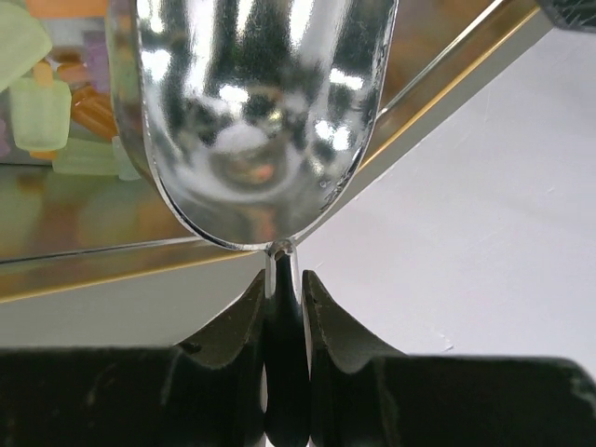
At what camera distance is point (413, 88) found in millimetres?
236

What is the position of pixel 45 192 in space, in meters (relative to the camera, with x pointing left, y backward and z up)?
(0.099, -0.141, 0.013)

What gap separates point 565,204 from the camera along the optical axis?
10.87 inches

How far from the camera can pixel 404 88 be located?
0.229 meters

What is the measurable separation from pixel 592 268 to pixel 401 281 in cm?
15.2

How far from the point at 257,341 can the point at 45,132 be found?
99 millimetres

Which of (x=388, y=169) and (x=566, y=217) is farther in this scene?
(x=388, y=169)

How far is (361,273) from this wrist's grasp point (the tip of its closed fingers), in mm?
254

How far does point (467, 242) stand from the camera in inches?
12.68

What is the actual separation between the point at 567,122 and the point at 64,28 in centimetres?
31.8

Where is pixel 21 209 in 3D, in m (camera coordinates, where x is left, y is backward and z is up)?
(0.108, -0.141, 0.007)

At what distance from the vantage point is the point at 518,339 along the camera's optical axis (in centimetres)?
30.4

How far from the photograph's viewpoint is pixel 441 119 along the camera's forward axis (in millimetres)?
311

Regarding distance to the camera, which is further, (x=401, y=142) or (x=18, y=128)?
(x=401, y=142)

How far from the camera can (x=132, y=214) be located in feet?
0.592

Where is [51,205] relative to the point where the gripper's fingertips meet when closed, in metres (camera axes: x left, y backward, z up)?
(0.098, 0.000, 0.029)

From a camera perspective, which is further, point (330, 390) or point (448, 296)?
point (448, 296)

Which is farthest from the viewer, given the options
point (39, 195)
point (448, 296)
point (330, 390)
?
point (448, 296)

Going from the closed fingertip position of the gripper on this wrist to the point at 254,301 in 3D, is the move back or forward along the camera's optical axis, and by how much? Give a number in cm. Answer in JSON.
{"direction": "back", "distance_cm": 4.5}

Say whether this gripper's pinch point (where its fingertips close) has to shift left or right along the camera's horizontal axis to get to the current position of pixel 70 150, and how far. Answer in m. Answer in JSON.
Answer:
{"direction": "left", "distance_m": 0.078}

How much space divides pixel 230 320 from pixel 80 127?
0.088m

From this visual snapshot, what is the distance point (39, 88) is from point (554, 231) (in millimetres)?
330

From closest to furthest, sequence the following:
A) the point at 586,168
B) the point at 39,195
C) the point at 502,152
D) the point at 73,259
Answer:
the point at 39,195 → the point at 73,259 → the point at 586,168 → the point at 502,152

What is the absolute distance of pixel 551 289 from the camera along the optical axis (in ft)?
0.940

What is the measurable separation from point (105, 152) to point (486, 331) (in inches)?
12.76

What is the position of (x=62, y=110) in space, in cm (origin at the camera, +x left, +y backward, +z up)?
(7.3, -11.2, 3.6)

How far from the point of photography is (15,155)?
4.72 inches
